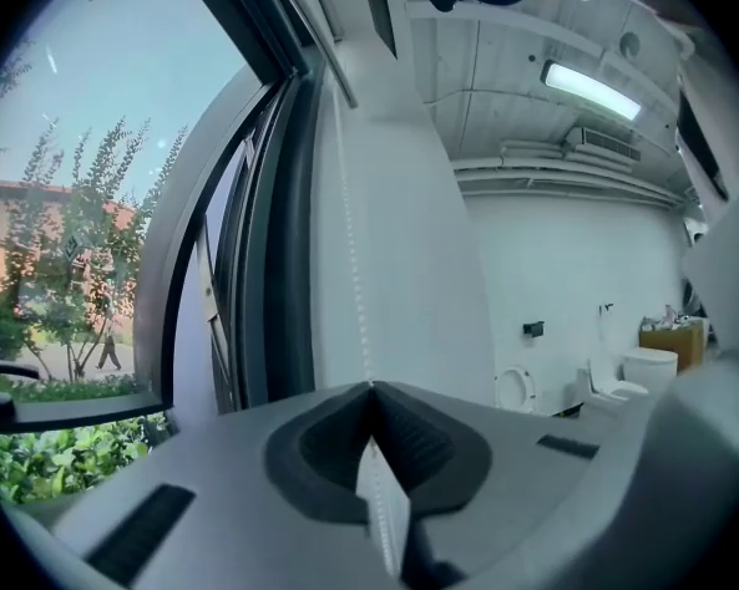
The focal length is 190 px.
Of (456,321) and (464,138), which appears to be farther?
(464,138)

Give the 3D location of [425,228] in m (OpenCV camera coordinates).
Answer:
(0.074, -0.088, 0.234)

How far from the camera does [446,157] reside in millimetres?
241

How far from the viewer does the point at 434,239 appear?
0.751 feet

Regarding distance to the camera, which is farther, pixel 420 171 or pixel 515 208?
pixel 515 208

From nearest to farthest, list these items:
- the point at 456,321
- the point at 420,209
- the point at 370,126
the point at 456,321, the point at 420,209, the point at 370,126

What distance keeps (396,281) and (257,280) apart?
170mm

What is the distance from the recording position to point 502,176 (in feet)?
4.688

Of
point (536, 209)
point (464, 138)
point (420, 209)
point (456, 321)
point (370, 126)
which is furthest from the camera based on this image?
point (536, 209)

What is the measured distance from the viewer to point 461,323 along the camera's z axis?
20.8cm

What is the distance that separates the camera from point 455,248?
0.726 feet

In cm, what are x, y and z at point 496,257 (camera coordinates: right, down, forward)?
(129.3, -38.4, 167.4)

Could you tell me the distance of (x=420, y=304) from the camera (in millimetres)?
223

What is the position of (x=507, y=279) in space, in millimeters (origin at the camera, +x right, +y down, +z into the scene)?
(1380, -151, 1620)

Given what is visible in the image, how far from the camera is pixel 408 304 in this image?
0.743 ft

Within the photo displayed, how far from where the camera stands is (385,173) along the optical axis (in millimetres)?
260

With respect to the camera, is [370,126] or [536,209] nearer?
[370,126]

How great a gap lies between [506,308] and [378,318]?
189.5 centimetres

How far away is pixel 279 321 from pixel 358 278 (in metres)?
0.115

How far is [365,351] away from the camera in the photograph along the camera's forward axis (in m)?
0.231

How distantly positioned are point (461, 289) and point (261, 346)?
0.246 m

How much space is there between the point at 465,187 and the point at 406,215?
2041mm

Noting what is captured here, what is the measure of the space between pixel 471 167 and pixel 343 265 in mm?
1846
